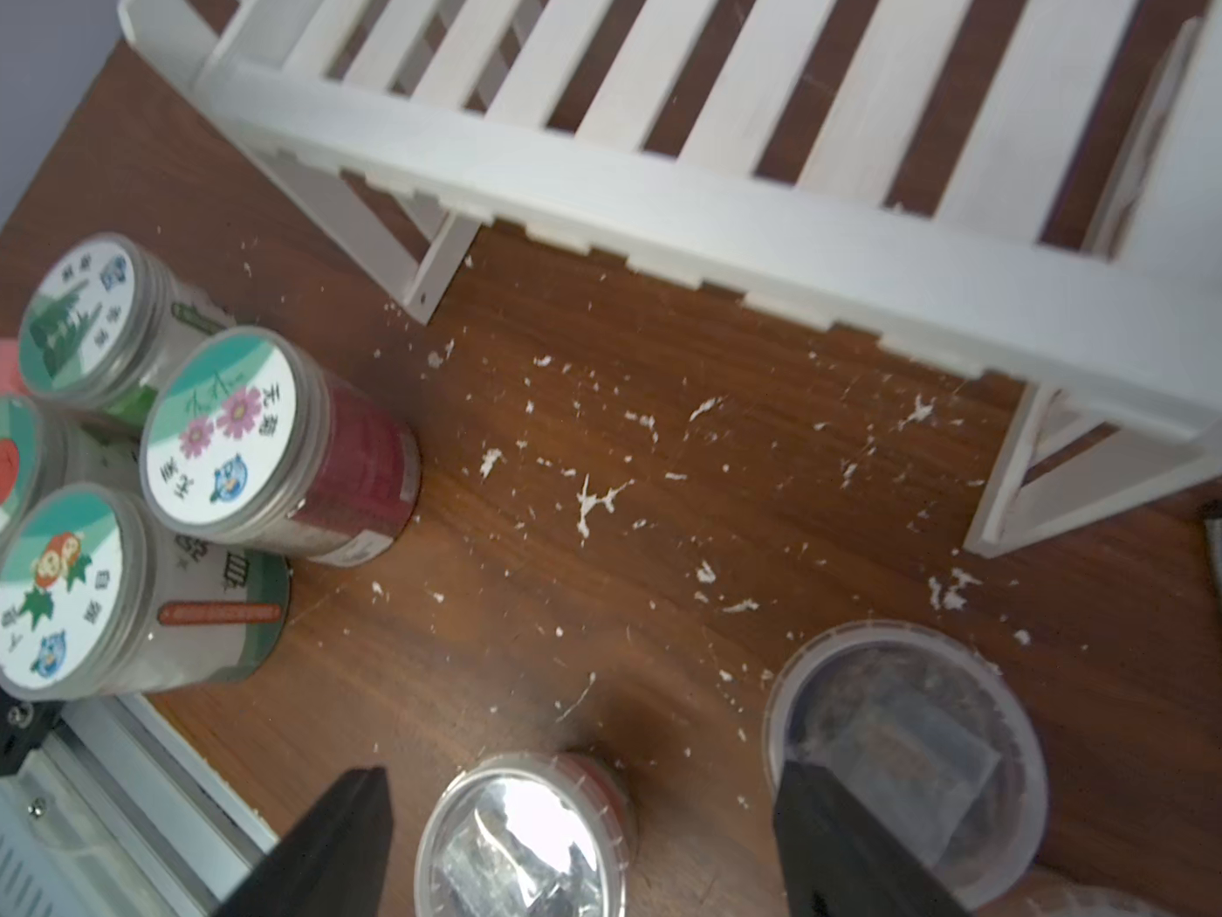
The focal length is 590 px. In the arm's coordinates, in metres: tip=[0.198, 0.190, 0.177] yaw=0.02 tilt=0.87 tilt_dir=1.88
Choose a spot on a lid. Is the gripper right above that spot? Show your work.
Lid: pixel (890, 707)
Where the gripper would land: (705, 748)
Error right in the image ~ 0.061 m
Error up in the image ~ 0.016 m
Image right, in the arm's axes = (cos(yaw), sin(yaw)) = (cos(0.02), sin(0.02)) = (1.000, 0.020)
Image up, in the arm's axes = (-sin(yaw), cos(yaw)) = (-0.020, 1.000)
Move = error right * image right + error up * image up = 0.061 * (1.000, 0.020) + 0.016 * (-0.020, 1.000) = (0.061, 0.017) m
Goal = tip + move = (0.198, 0.190) + (0.061, 0.017) = (0.259, 0.207) m
Length of the move = sqrt(0.061**2 + 0.017**2) = 0.063 m
Lined up (within 0.02 m)? 0.063 >= 0.02, so no
